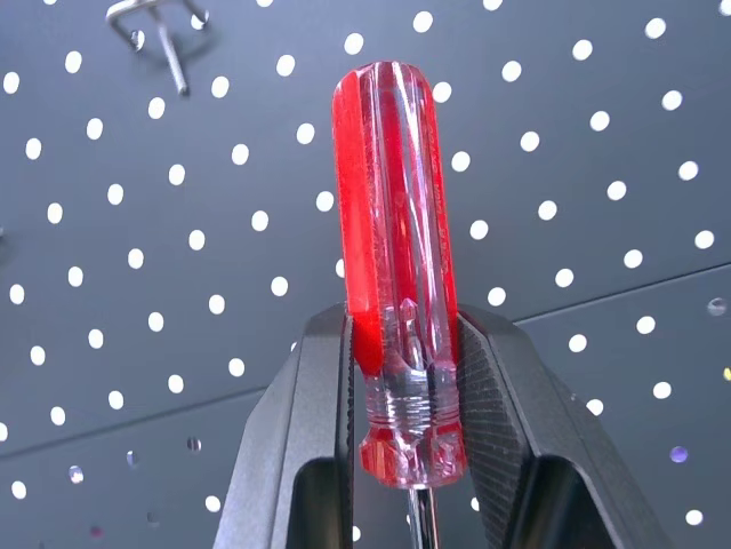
(1) quick check: the red-handled screwdriver at (393, 251) or the spot at pixel (54, 427) closer to cam?
Solution: red-handled screwdriver at (393, 251)
(2) What's the camera's distance to the spot at pixel (700, 105) (centimeters)? Digits only.
Solution: 14.3
(3) is the spot at pixel (484, 268) behind the spot at pixel (465, 395) depth-wise
Answer yes or no.
Solution: Yes
(4) distance camera the spot at pixel (448, 102)
In centimeters, please. Digits only.
Solution: 15.1
(5) Estimate the camera's range to the spot at pixel (252, 379). In centimeters, please. Digits only.
Solution: 16.2
(6) If I'm looking through this camera, how far away is the spot at pixel (144, 313) (centimeters)? Digits only.
Solution: 16.5
